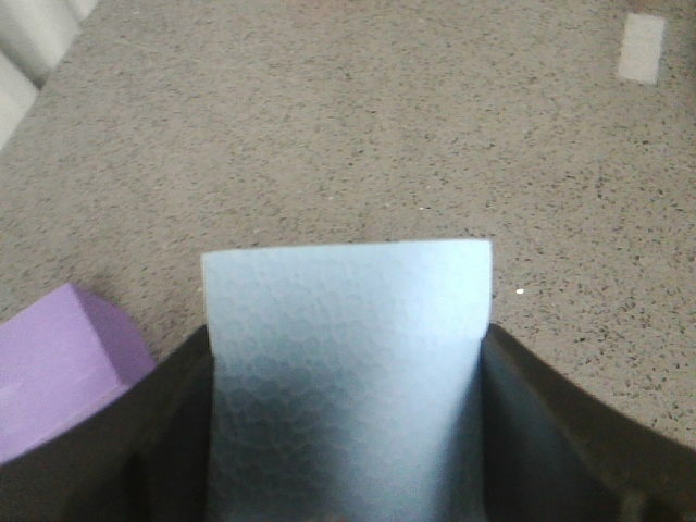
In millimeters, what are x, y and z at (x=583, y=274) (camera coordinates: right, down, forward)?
(131, 21, 300)

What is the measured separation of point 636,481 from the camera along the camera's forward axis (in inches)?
2.45

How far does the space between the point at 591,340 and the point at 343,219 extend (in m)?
0.153

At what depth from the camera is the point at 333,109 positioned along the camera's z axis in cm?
35.7

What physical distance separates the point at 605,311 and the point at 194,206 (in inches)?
9.78

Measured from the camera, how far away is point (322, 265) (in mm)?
99

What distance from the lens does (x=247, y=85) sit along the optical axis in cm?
37.1

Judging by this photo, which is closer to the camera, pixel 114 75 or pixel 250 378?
pixel 250 378

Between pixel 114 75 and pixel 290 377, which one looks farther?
pixel 114 75

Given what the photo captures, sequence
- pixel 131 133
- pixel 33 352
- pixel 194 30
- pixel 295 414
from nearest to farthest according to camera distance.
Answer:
pixel 295 414, pixel 33 352, pixel 131 133, pixel 194 30

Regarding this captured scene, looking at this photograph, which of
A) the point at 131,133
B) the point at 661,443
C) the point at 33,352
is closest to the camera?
the point at 661,443

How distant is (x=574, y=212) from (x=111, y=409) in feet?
0.953

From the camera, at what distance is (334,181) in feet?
1.103

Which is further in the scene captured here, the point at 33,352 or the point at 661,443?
the point at 33,352

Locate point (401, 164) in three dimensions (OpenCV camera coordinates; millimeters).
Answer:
(33, -45, 336)

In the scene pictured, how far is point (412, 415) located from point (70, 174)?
329 mm

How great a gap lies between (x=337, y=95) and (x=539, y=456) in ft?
1.021

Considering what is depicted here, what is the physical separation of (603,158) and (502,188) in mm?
64

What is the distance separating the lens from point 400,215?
1.059ft

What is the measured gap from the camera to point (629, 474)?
64mm

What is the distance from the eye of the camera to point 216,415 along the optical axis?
100 mm

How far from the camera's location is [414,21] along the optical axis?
0.380 m

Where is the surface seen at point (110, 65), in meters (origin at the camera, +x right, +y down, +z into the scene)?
(-0.172, -0.123, 0.388)
